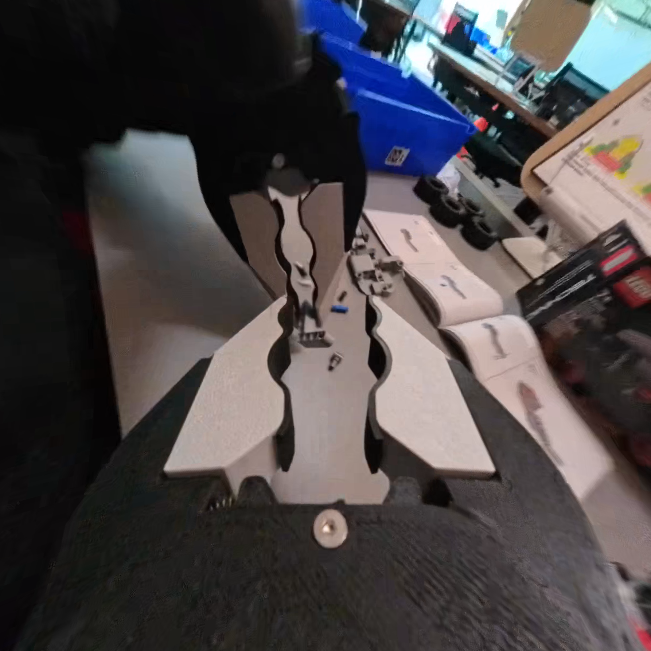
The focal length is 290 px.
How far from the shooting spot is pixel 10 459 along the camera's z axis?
0.122m

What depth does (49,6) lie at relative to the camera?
165 millimetres

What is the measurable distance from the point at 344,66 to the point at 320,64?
0.519 meters

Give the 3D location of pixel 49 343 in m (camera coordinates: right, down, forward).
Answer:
(-0.144, 0.009, 0.156)

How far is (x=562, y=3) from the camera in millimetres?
1324

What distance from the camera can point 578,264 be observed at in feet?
1.166

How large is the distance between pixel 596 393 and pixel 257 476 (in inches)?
16.54

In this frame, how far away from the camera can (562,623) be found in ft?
0.131

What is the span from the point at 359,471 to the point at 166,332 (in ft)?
0.537

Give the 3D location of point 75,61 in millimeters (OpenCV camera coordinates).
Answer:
(-151, -160, 179)

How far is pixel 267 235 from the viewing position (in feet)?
0.584

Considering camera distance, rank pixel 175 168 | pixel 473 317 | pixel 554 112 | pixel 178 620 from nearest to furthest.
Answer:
pixel 178 620 → pixel 175 168 → pixel 473 317 → pixel 554 112

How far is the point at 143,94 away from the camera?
179mm

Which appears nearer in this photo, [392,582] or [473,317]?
[392,582]

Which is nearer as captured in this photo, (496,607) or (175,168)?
(496,607)

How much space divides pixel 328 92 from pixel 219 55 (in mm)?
87

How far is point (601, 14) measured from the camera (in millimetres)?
4066

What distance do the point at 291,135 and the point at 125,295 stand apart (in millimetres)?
157

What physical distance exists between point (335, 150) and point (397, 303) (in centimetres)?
19.2

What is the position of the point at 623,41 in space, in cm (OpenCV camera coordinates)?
(413.1, -393.5, 395.9)

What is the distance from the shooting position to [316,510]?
0.053 meters

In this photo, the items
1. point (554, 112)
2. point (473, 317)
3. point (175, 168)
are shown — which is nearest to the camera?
point (175, 168)
